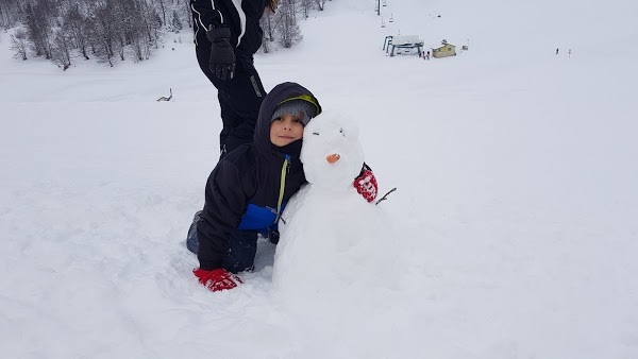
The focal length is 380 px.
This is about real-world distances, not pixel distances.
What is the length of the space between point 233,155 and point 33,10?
46085 mm

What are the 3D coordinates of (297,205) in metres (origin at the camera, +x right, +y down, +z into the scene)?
(-0.12, 0.14, 2.10)

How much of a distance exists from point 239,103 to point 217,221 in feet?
3.65

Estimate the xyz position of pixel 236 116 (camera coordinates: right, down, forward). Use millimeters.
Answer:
(-664, -510, 3039)

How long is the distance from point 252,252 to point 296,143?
2.46ft

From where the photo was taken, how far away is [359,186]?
2041 mm

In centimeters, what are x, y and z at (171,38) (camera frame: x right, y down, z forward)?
(-1319, -1262, 3378)

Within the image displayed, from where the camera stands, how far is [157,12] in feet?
136

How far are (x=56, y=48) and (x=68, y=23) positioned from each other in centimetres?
270

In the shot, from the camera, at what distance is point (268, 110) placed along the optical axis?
202cm

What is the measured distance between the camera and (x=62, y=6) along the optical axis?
4272 centimetres

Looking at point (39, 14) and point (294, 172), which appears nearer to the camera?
point (294, 172)

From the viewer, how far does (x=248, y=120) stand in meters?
2.90

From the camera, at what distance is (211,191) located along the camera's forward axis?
6.97ft

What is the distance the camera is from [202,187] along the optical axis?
151 inches

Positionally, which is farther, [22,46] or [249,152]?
[22,46]

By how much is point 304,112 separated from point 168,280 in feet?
3.76

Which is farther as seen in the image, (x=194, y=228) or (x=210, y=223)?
(x=194, y=228)

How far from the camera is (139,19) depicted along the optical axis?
30.9 metres

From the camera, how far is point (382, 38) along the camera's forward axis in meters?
29.8

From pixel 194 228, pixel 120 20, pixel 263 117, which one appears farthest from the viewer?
pixel 120 20

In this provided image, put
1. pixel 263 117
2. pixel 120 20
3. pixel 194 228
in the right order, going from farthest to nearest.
pixel 120 20 > pixel 194 228 > pixel 263 117

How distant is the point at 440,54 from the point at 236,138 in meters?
23.4
